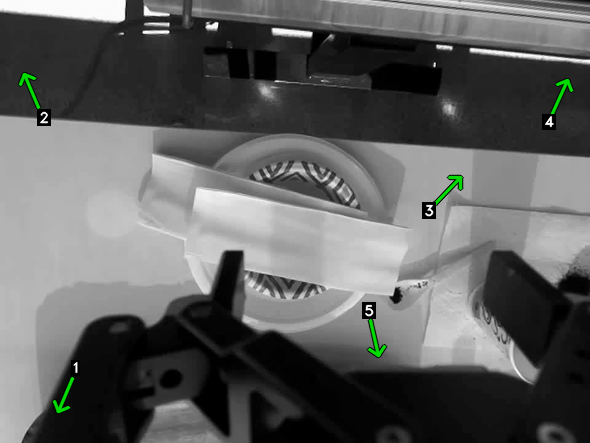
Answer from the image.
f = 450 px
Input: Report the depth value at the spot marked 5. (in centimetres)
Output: 55.3 cm
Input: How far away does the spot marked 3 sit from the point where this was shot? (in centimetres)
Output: 52.1 cm
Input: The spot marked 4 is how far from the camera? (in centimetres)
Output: 130.1 cm
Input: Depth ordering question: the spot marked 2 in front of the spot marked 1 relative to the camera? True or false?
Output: false
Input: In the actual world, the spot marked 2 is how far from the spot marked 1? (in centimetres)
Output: 131.6 cm
